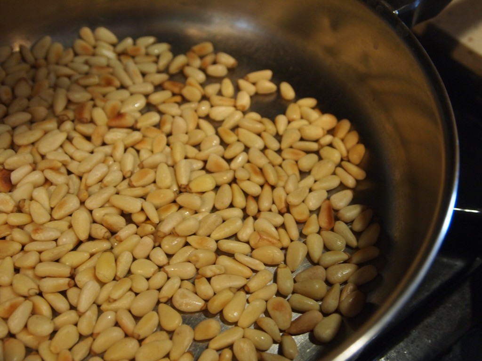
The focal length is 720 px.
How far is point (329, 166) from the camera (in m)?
0.275
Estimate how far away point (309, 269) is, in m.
0.249
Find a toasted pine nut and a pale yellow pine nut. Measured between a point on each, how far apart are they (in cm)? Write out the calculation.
Toasted pine nut: pixel (327, 327), depth ≈ 23.4 cm
Pale yellow pine nut: pixel (227, 282), depth ≈ 24.3 cm
Gap in the image plane ≈ 3.5 cm
Depth gap = 24.3 - 23.4 = 0.9 cm
Total distance = sqrt(gap in the image plane^2 + depth gap^2) = sqrt(3.5^2 + 0.9^2) = 3.6 cm
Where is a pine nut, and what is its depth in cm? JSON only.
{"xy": [226, 338], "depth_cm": 23.1}
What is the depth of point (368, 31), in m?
0.281
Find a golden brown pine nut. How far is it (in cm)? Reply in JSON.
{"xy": [280, 312], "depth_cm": 23.6}
